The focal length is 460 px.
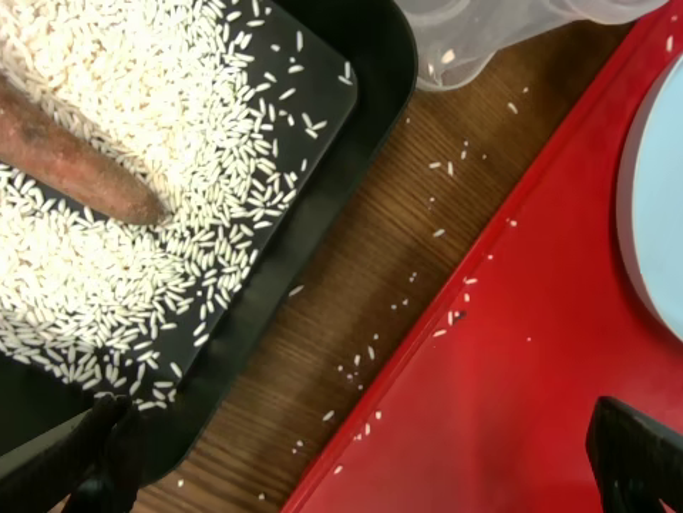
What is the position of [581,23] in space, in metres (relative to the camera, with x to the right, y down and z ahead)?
(0.113, -0.110, 0.210)

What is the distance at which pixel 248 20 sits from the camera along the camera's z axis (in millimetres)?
178

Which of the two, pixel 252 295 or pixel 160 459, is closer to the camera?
pixel 160 459

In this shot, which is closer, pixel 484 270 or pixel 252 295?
pixel 252 295

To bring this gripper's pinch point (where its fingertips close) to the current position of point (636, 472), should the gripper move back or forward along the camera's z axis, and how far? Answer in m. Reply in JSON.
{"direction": "back", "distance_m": 0.019}

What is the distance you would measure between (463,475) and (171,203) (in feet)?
0.613

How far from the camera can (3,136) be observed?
14.7 cm

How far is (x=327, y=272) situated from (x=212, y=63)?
9.4 centimetres

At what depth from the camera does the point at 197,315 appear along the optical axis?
189 millimetres

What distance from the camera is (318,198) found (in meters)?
0.180

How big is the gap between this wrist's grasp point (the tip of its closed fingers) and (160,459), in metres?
0.100

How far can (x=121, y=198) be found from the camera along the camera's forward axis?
0.161 metres

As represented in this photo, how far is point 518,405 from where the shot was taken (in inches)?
9.01

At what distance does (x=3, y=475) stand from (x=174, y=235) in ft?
0.408

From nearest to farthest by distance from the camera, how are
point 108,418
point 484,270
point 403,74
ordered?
1. point 108,418
2. point 403,74
3. point 484,270

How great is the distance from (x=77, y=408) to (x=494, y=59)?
0.225m

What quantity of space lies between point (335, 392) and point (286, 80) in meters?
0.135

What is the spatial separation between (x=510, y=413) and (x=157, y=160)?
0.199 metres

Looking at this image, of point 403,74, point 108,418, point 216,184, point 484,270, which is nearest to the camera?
point 108,418

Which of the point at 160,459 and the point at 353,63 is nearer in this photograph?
the point at 160,459

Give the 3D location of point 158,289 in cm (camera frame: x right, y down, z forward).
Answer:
(-7.1, 1.3, 18.4)

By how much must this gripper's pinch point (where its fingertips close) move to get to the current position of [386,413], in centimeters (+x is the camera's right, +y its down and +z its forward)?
(1.6, 3.9, 11.8)

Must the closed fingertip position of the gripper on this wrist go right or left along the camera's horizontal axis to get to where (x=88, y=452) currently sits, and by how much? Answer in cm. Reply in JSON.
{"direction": "left", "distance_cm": 4.7}

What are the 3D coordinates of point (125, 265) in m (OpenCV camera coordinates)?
(-0.081, 0.004, 0.179)

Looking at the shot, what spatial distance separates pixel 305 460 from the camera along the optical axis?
21.1 cm

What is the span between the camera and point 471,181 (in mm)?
210

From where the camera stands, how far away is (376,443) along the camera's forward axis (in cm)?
21.4
